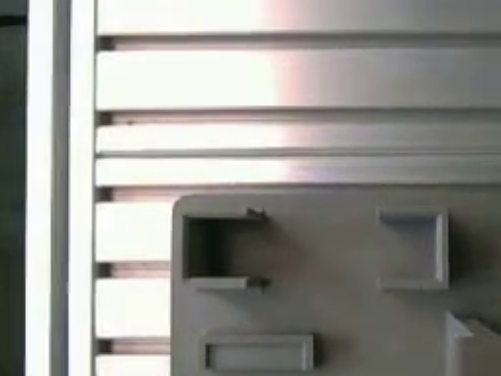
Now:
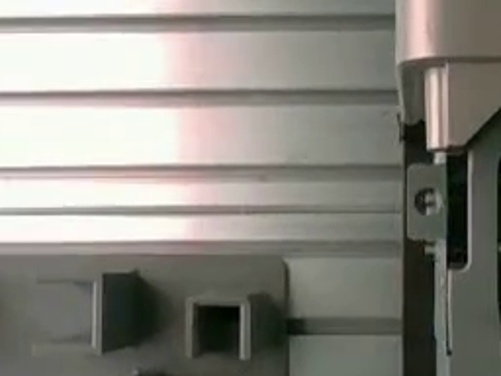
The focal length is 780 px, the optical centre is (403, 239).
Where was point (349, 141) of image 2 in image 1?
out of view
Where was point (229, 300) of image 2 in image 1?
out of view
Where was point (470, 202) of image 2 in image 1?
out of view
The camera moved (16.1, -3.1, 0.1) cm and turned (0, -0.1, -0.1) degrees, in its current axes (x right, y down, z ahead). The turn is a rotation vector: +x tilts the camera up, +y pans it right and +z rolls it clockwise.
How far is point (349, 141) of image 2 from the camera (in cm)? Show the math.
Match in image 1: out of view, so can't triangulate
Estimated depth: about 40.8 cm
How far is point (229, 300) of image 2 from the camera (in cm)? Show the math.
Match in image 1: out of view, so can't triangulate
Estimated depth: about 36.1 cm
